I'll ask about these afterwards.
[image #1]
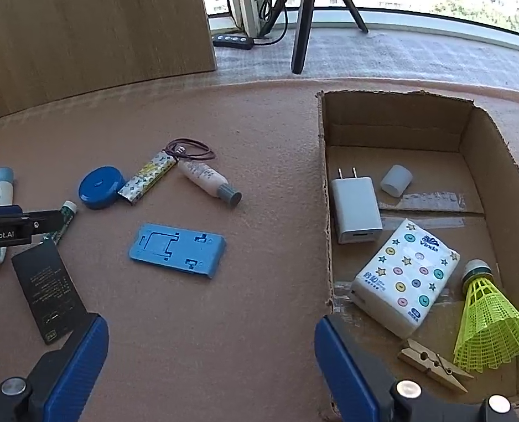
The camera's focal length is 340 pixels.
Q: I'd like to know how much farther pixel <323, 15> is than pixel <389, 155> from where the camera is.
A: Close to 19.9 cm.
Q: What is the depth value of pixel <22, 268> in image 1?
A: Roughly 26.2 cm from the viewpoint.
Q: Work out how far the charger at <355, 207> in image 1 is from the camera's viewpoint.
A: Close to 25.7 cm.
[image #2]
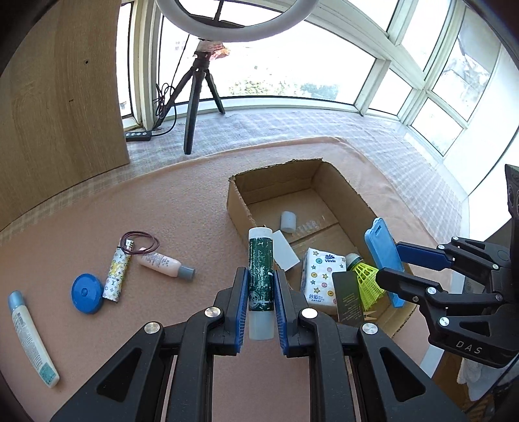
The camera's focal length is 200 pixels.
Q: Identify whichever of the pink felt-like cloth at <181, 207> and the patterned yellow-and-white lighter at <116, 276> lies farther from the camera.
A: Looks like the pink felt-like cloth.
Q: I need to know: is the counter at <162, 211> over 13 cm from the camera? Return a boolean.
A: True
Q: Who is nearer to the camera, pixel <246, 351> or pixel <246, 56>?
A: Pixel <246, 351> is closest.
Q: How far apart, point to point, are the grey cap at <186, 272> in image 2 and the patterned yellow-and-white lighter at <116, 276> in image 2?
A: I'd say 9.0 cm.
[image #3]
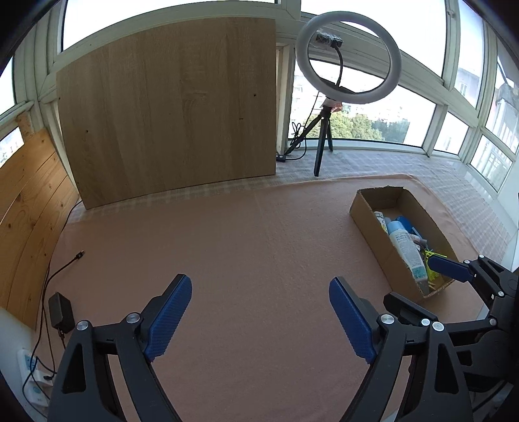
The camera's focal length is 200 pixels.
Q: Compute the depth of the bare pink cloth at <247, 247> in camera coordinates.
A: Looks like 35.4 cm.
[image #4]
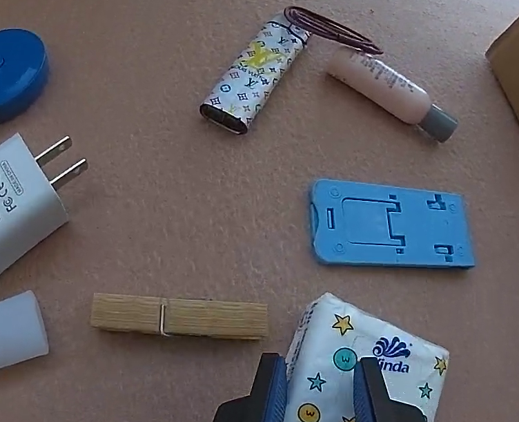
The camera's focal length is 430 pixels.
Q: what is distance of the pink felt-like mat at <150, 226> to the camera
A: The depth is 15.6 cm.
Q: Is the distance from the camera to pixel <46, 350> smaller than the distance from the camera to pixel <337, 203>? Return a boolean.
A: True
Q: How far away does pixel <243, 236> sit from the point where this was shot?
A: Maybe 16.3 cm.
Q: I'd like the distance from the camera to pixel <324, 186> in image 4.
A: Maybe 17.5 cm.
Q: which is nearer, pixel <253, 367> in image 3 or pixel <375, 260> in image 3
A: Pixel <253, 367> in image 3, I think.
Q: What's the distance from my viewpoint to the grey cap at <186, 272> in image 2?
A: Close to 20.5 cm.
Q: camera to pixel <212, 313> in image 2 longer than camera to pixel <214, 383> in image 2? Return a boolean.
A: False
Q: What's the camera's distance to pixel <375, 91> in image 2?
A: 67.4 cm from the camera.
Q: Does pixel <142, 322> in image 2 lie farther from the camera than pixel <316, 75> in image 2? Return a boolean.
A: False
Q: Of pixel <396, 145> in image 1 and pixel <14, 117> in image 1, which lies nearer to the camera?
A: Looks like pixel <396, 145> in image 1.
